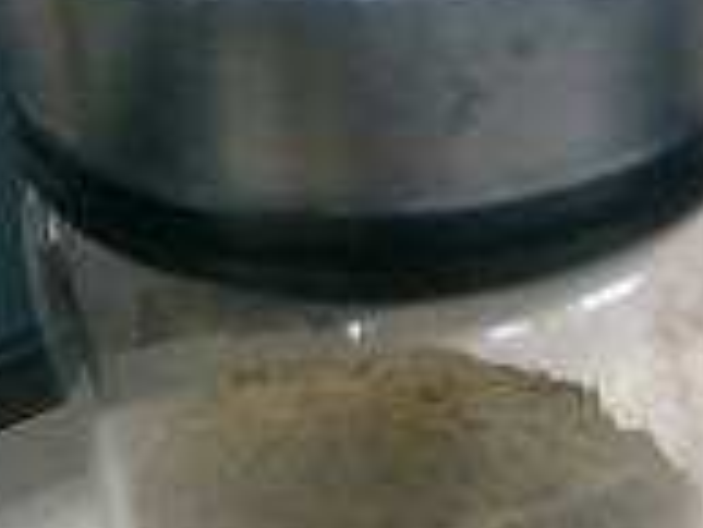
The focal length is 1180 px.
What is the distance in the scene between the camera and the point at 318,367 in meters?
0.081

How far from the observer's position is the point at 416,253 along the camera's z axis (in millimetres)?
74

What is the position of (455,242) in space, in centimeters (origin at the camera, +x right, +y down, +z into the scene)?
(0.7, -0.1, 7.4)

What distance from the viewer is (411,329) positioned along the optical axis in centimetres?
7.8

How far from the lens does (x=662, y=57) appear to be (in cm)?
7.2

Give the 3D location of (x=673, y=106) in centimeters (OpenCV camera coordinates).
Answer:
(2.1, -1.0, 7.4)

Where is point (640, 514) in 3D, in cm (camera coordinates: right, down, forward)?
(2.3, 2.0, 9.3)

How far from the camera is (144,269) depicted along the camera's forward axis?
0.265 ft

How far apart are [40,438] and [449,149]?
0.460ft

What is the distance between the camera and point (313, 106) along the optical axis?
69 mm

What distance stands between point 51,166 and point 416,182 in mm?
27

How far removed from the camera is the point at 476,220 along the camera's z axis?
7.3 centimetres

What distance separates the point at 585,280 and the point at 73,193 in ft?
0.116

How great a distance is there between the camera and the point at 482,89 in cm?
6.9

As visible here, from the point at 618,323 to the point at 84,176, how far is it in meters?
0.038

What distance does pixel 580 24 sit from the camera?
6.8 centimetres

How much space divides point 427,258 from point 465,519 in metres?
0.023
